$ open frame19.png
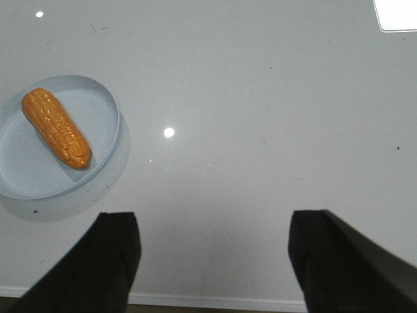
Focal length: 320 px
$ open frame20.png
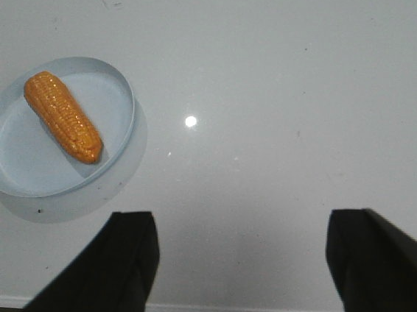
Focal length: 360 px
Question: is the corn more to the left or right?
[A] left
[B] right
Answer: A

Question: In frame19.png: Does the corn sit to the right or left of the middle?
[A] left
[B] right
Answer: A

